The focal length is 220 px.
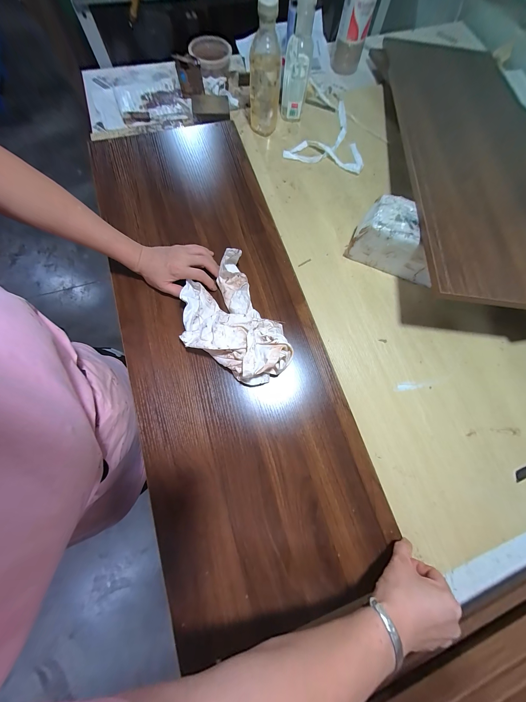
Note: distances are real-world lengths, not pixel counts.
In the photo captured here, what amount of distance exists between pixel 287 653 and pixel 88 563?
1401 millimetres

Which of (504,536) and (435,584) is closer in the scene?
(435,584)

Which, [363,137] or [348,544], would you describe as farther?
[363,137]

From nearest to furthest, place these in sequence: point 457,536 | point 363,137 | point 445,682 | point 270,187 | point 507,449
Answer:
point 445,682, point 457,536, point 507,449, point 270,187, point 363,137

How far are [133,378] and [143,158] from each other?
20.18 inches

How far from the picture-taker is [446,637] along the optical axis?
253 millimetres

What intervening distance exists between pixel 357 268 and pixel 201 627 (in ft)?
2.25

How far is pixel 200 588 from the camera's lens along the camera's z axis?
309mm

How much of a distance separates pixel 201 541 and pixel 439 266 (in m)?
0.58

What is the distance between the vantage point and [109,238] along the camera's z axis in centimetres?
35.8

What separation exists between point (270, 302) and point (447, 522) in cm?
51.2

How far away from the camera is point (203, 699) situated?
7.11 inches

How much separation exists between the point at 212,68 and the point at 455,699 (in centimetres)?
133.5

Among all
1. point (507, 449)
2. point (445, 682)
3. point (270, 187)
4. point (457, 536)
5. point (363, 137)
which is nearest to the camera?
point (445, 682)

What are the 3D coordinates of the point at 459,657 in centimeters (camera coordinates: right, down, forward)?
(25.3, 39.2, 28.3)

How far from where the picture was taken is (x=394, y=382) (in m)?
0.46

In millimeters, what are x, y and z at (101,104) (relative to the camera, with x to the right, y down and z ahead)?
(-445, -680, 610)

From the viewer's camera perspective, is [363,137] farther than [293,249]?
Yes

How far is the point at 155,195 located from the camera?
48.4cm

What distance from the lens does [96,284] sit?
1.45 m

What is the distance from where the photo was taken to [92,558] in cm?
106.3

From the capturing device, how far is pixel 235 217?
1.586 feet

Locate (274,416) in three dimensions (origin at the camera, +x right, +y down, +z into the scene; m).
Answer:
(0.020, 0.113, 0.380)
